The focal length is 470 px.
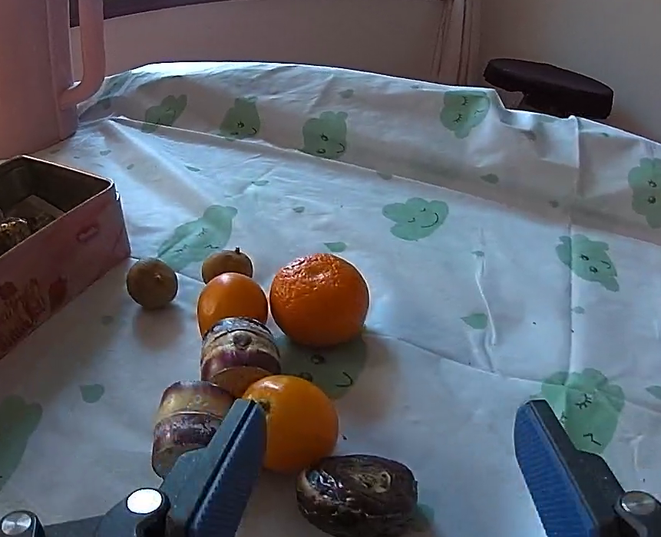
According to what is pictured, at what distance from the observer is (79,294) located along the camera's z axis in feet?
0.81

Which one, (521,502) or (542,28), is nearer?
(521,502)

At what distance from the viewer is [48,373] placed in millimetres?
198

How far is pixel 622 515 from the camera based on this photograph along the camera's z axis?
0.198ft

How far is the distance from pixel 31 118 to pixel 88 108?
9.0cm

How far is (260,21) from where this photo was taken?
1.40 metres

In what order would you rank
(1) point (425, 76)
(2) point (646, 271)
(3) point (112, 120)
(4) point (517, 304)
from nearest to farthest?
(4) point (517, 304)
(2) point (646, 271)
(3) point (112, 120)
(1) point (425, 76)

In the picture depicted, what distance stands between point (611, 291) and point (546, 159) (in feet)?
0.43

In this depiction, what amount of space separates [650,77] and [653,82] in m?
0.03

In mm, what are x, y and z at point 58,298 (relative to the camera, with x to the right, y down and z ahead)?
(-154, 15, 234)

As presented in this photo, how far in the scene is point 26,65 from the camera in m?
0.40

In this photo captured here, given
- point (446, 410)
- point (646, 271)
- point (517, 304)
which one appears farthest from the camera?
point (646, 271)

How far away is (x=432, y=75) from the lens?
221.5 cm

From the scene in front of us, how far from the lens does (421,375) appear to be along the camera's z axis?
8.01 inches

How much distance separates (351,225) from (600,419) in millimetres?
194

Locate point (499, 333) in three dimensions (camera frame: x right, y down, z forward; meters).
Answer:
(0.085, 0.033, 0.226)

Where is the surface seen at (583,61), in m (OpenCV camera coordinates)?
(1.228, -1.055, 1.939)

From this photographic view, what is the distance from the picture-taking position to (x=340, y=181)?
0.36 metres

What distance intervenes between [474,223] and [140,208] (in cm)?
24.2

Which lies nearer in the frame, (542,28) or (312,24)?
(312,24)

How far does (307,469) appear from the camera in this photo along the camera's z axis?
0.467 feet

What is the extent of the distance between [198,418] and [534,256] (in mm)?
230

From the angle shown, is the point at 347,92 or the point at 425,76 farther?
the point at 425,76
